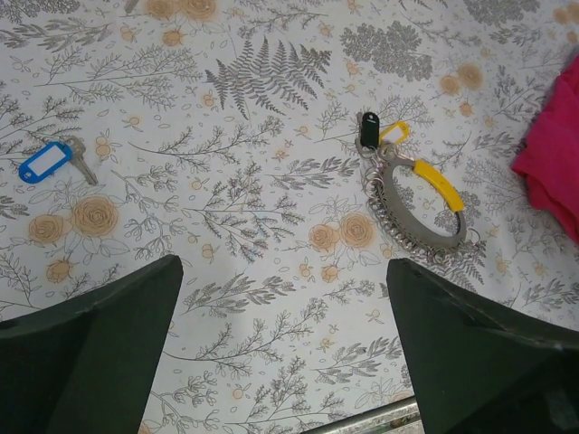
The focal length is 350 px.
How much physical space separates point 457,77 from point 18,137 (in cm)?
51.5

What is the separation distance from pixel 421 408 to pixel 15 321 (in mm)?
120

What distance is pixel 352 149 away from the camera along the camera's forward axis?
407mm

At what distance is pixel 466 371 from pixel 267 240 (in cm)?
28.0

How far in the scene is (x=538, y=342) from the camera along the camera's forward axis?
2.56 inches

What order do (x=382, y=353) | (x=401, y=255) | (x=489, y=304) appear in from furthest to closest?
(x=401, y=255)
(x=382, y=353)
(x=489, y=304)

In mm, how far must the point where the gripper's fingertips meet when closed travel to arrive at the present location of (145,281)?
57

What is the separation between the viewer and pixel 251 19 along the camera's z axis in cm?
41.0

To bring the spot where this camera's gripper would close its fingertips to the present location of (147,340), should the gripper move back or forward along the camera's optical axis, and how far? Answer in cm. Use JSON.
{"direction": "back", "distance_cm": 3.4}

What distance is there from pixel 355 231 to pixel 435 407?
28.5 centimetres

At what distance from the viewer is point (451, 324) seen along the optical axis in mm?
95

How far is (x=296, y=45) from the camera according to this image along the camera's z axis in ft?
1.37

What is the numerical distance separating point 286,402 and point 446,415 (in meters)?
0.27

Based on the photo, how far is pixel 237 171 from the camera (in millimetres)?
366

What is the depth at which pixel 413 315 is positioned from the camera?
0.410 feet

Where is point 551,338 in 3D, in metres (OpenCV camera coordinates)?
(0.051, 0.023, 0.068)

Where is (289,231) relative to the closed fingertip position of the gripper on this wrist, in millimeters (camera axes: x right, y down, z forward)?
(1, -9, 218)

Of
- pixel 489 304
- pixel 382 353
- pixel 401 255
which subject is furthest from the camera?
pixel 401 255

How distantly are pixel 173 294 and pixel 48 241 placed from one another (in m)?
0.24

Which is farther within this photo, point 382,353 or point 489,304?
point 382,353

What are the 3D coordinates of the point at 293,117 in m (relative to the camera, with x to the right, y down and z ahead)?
(0.002, -0.118, 0.396)

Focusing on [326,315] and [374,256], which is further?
[374,256]

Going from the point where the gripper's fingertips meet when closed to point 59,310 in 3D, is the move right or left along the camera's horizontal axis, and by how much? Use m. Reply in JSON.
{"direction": "left", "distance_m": 0.054}

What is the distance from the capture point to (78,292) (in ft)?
1.00

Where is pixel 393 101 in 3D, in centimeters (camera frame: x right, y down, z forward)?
(12.8, -15.0, 43.7)

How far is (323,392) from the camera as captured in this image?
34.1 cm
